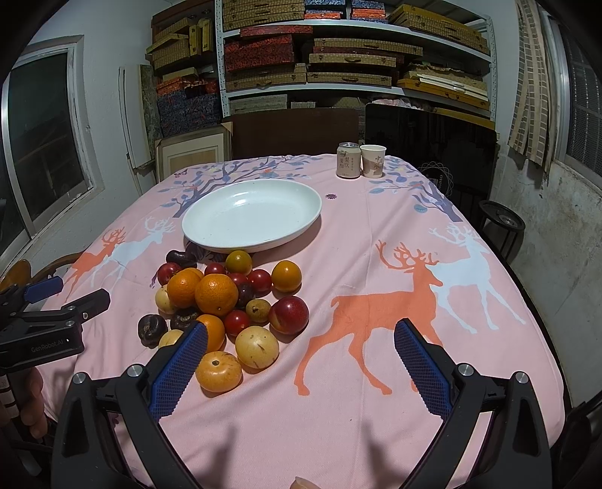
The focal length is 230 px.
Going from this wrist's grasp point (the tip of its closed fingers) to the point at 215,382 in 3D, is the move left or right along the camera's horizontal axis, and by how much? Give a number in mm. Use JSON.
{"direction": "left", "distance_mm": 78}

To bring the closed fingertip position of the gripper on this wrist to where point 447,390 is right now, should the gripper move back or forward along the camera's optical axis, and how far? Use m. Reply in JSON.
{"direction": "back", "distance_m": 0.073}

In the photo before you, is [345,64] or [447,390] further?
[345,64]

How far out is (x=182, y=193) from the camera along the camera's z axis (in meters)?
0.58

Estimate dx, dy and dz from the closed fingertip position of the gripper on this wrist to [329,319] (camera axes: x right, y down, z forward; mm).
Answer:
(28, 33, 115)

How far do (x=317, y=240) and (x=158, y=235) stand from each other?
0.32 m

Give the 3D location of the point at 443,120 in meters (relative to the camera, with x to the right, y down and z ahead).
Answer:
(0.879, -0.851, 1.068)

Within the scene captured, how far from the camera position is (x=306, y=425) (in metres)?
0.16

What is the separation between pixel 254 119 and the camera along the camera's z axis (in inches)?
51.13

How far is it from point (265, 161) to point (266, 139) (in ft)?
2.56

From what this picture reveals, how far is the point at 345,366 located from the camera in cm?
20.3

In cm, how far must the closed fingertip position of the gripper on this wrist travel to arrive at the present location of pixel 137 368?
9.2

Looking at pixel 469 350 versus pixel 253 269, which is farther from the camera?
pixel 253 269

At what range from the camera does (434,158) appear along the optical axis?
48.01 inches

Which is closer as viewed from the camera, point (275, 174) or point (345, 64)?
point (275, 174)

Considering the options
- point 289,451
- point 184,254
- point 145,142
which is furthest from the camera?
point 145,142

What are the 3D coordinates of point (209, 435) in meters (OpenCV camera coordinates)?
(-0.081, 0.155, 0.144)

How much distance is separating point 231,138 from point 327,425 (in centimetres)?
158.7

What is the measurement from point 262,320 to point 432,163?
4.890 feet

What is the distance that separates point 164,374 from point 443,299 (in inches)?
11.73

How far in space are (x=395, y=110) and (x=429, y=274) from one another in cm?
125.5

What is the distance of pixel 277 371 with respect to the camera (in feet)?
0.65

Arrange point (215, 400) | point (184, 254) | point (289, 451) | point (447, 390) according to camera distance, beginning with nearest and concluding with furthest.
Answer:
point (447, 390) < point (289, 451) < point (215, 400) < point (184, 254)

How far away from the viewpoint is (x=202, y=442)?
13.7 cm

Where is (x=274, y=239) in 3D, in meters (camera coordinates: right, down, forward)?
(-0.039, -0.024, 0.315)

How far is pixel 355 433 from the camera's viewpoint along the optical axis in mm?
147

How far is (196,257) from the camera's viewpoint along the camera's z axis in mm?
351
